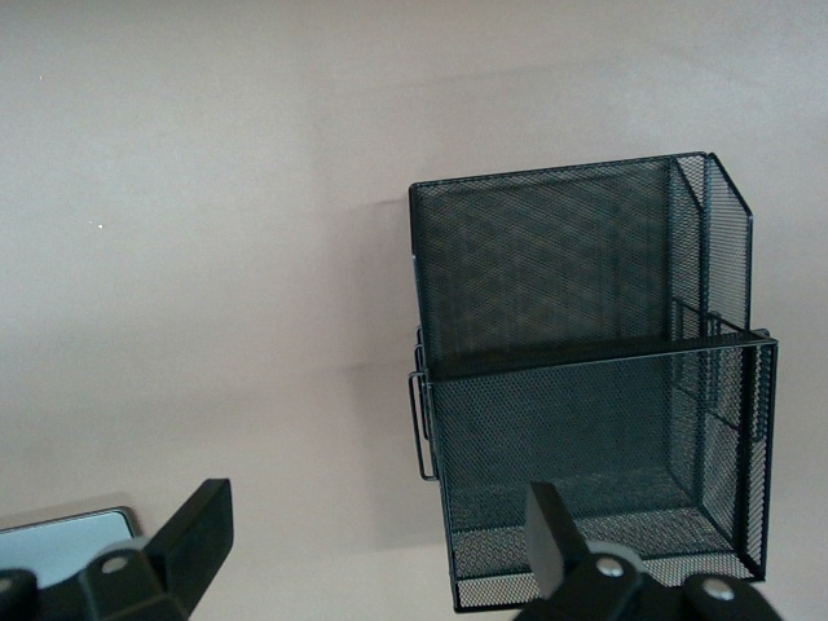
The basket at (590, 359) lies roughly 0.230 m from the fingertips.
